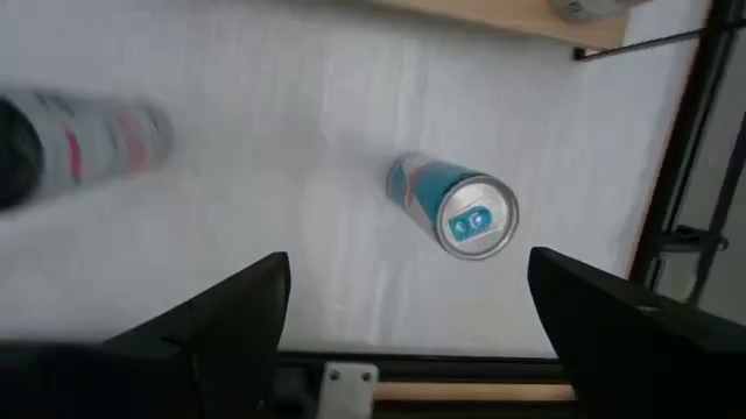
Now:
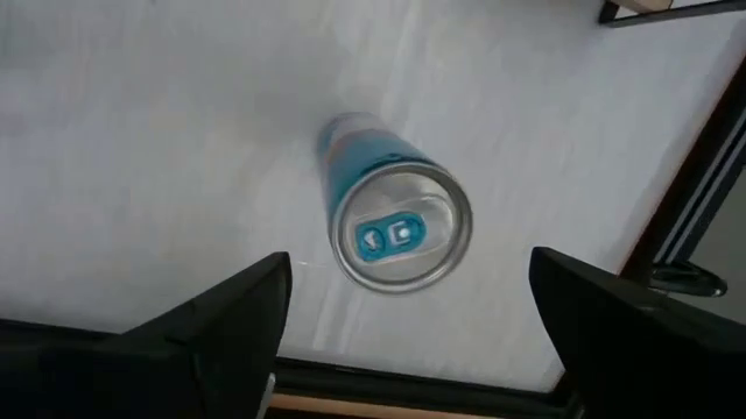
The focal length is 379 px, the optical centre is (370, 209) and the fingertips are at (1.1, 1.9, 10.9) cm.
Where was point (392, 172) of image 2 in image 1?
[465, 185]
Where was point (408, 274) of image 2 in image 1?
[484, 246]
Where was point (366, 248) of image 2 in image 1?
[457, 233]
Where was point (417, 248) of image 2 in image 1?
[488, 228]
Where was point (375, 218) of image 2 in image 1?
[460, 213]
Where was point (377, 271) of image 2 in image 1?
[466, 247]
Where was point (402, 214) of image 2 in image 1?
[476, 208]
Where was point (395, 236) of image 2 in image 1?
[474, 222]
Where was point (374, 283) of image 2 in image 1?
[465, 255]
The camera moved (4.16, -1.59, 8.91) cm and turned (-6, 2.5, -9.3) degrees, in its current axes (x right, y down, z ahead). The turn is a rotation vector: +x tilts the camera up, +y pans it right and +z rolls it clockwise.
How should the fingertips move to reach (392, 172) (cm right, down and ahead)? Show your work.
Same point in image 1: (465, 185)
Lens distortion: small
Corrected for the turn = (465, 185) rotated by (6, -2.5, 9.3) degrees = (454, 160)
Disparity in x = 454 - 392 = 62 px
Pixels from centre = 454 - 370 = 84 px
Depth = (focal length × move right - pixels from centre × move ahead) / disparity = (379 × 4.16 - 84 × 8.91) / 62 = (1576.64 - 748.44) / 62 = 828.2 / 62 = 13.4 cm
Right of the camera = (x - centre x) × depth / focal length = (392 - 370) × 13.4 / 379 = 0.8 cm
Down from the camera = (y - centre y) × depth / focal length = (172 - 209) × 13.4 / 379 = -1.3 cm
From the fingertips = (right, down, depth) - fingertips = (0.8, -1.3, 13.4) - (1.1, 1.9, 10.9) = (-0.3, -3.2, 2.5) cm
If I closed now, would that point be between the fingertips? no
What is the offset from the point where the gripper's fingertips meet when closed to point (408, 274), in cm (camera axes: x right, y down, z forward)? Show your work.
Same point in image 1: (484, 246)
Lens distortion: small
Corrected for the turn = (484, 246) rotated by (6, -2.5, 9.3) degrees = (461, 222)
Disparity in x = 461 - 408 = 53 px
Pixels from centre = 461 - 370 = 91 px
Depth = (focal length × move right - pixels from centre × move ahead) / disparity = (379 × 4.16 - 91 × 8.91) / 53 = (1576.64 - 810.81) / 53 = 765.83 / 53 = 14.4 cm
Right of the camera = (x - centre x) × depth / focal length = (408 - 370) × 14.4 / 379 = 1.4 cm
Down from the camera = (y - centre y) × depth / focal length = (274 - 209) × 14.4 / 379 = 2.5 cm
From the fingertips = (right, down, depth) - fingertips = (1.4, 2.5, 14.4) - (1.1, 1.9, 10.9) = (0.3, 0.6, 3.5) cm
If I closed now, would that point be between the fingertips? no
